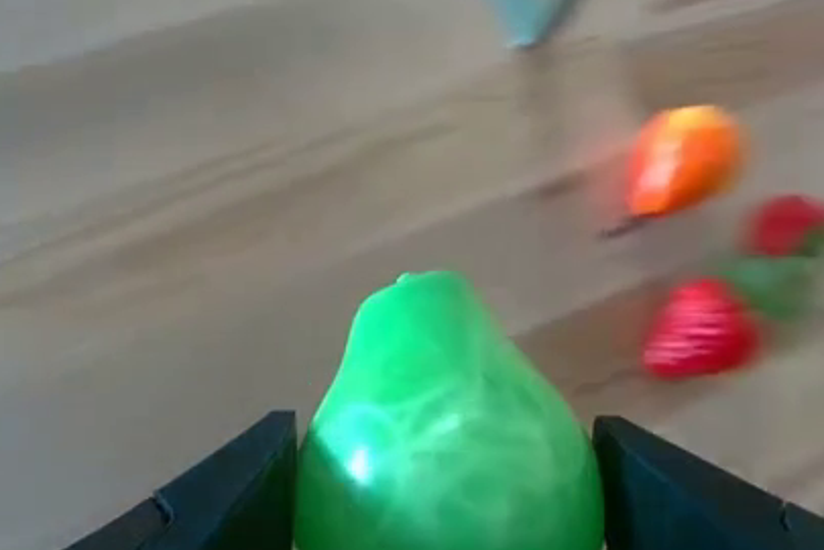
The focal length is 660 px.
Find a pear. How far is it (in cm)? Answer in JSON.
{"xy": [450, 489], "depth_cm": 8.6}
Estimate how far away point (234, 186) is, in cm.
20.4
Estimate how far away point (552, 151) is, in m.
0.225
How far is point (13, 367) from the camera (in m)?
0.185
